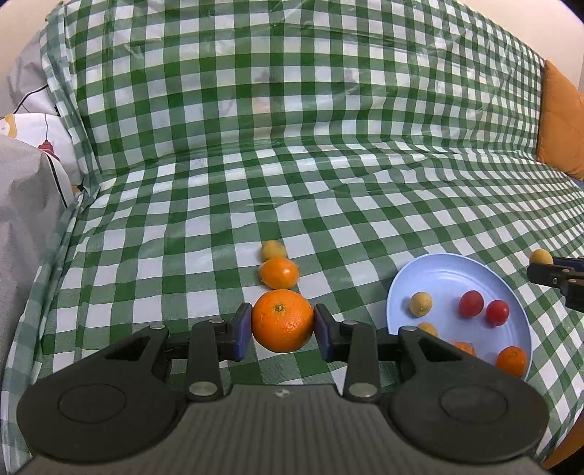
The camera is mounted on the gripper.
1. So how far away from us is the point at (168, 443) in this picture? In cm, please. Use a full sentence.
Looking through the camera, the point at (168, 443) is about 4.0 centimeters away.
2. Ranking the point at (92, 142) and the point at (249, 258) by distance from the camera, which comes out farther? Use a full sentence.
Between the point at (92, 142) and the point at (249, 258), the object deeper in the scene is the point at (92, 142).
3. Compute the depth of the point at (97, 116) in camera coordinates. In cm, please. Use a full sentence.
The depth of the point at (97, 116) is 36.3 centimeters.
